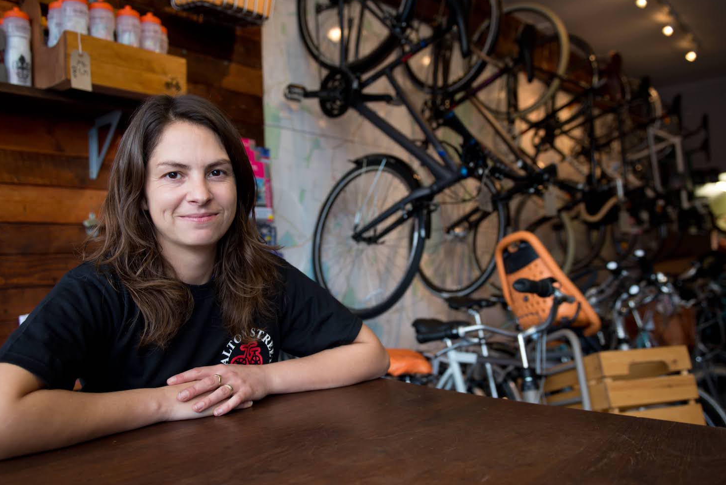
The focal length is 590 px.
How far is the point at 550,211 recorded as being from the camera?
3734mm

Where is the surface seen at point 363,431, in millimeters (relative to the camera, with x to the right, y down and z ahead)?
(0, 263, 813)

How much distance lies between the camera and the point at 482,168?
309 centimetres

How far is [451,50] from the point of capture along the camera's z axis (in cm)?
394

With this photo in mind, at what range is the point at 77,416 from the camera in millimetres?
829

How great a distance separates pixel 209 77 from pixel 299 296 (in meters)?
1.52

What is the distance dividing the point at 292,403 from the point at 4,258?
133 cm

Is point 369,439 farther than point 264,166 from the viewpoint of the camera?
No

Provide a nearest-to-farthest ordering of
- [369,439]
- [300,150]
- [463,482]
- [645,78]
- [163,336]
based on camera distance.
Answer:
1. [463,482]
2. [369,439]
3. [163,336]
4. [300,150]
5. [645,78]

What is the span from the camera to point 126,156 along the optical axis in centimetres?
125

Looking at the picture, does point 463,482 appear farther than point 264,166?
No

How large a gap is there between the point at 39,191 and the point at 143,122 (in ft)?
3.12

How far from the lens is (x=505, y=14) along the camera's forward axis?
4.45 m

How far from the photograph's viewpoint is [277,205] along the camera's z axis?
2.84 metres

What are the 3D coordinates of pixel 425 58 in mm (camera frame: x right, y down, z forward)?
(414, -1223, 3973)

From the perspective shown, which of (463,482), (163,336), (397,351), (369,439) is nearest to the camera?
(463,482)

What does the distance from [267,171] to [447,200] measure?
152cm

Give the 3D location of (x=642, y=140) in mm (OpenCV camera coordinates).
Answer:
(2982, -1081, 6327)

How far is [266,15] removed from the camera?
2313 millimetres

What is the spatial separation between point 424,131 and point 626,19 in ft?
10.6

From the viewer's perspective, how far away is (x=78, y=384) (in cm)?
195

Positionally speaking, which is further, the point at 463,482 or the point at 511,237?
the point at 511,237

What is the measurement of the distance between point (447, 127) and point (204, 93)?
5.66 ft
